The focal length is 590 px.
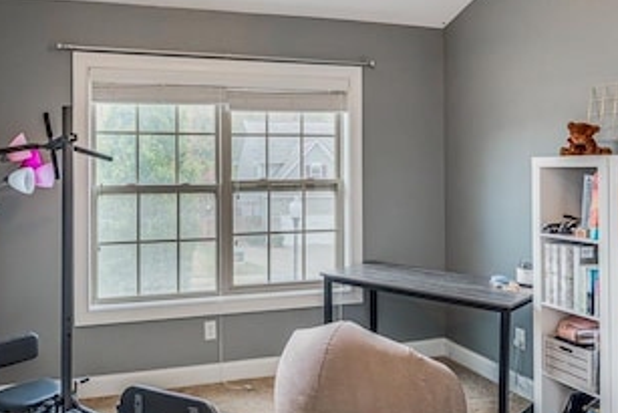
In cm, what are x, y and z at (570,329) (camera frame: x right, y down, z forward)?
(127, 59, 308)

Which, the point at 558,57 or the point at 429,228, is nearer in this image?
the point at 558,57

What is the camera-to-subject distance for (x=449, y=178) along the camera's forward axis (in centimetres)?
437

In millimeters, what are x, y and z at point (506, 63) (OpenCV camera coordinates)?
(1216, -897, 3744)

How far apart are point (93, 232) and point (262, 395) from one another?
144 centimetres

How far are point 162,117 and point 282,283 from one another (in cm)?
138

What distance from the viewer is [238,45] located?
378 cm

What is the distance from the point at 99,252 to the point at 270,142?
132cm

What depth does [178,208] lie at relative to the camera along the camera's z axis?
379 centimetres

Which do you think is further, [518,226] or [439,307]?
[439,307]

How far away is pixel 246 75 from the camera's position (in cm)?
381

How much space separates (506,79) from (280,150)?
1500 mm

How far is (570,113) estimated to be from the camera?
3325mm

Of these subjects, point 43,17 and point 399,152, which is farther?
point 399,152

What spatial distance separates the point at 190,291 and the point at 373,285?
1.19 metres

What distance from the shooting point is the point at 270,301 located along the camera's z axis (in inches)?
158

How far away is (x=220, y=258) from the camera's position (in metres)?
3.90

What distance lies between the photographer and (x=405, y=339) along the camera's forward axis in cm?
434

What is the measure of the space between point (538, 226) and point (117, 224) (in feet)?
7.92

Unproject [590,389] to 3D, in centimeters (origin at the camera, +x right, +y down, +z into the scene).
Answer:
(126, 82, 287)

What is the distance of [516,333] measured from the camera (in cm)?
383
